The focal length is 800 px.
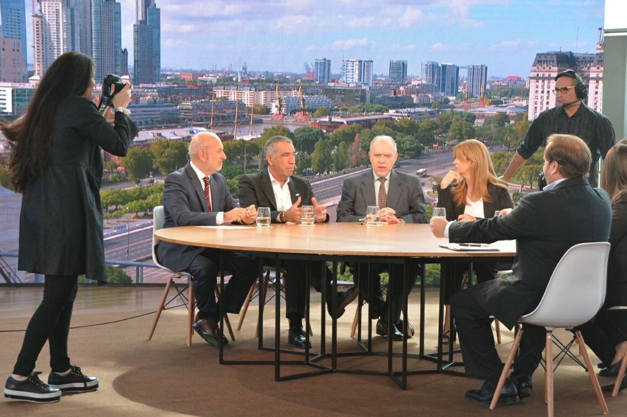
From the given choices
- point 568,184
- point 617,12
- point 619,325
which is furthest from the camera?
point 617,12

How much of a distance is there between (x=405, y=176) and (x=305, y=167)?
2880mm

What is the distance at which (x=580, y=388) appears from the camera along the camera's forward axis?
4.17 meters

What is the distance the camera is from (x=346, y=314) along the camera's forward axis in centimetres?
627

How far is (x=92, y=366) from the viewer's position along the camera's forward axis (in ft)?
14.7

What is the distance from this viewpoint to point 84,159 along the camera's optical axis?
3722mm

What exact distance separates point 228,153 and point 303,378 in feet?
14.0

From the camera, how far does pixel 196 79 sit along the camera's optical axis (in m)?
8.26

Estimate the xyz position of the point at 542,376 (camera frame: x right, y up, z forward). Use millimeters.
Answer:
(1262, -925, 4407)

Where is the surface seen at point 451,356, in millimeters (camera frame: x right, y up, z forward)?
(802, -859, 4644)

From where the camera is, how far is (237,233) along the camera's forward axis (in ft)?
14.7

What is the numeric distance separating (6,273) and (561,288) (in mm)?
5697

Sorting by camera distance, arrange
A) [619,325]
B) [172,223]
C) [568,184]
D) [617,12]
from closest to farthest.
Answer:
[568,184] → [619,325] → [172,223] → [617,12]

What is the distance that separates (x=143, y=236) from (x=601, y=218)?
5.22 metres

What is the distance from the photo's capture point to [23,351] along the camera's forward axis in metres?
3.66

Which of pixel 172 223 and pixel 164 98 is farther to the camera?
pixel 164 98

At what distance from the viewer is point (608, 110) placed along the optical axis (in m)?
7.25

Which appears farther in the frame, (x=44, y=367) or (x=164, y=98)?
(x=164, y=98)

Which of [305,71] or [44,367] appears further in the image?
[305,71]

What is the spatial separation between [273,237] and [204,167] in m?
1.12

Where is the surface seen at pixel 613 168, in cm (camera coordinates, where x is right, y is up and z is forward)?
(152, 21, 408)

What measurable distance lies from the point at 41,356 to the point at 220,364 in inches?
41.5

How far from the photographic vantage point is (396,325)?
5.33m
